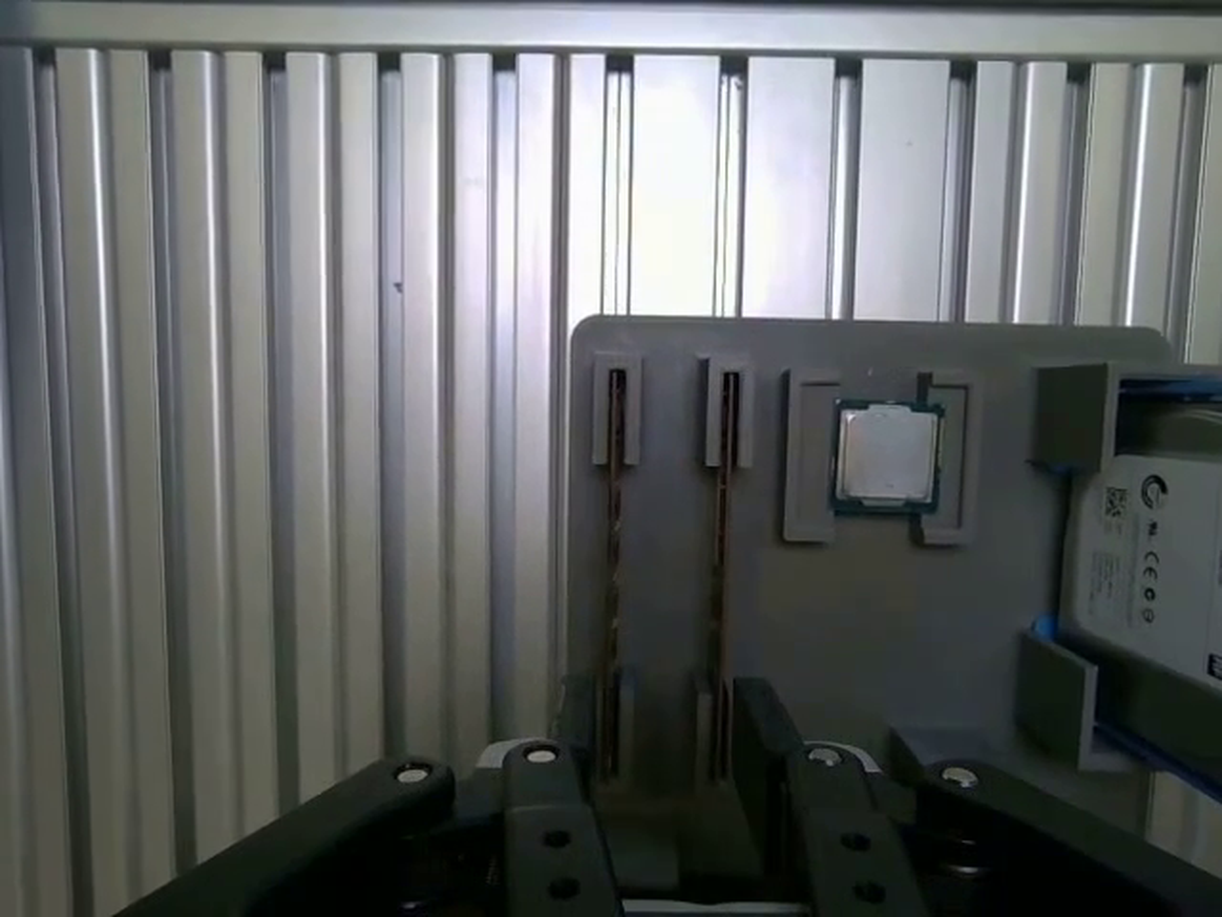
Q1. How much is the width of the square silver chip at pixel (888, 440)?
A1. 3.3 cm

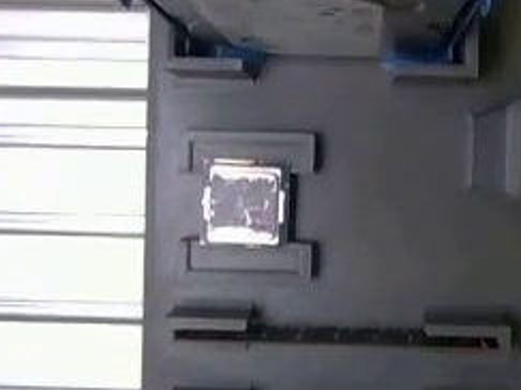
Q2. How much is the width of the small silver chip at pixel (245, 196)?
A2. 3.5 cm

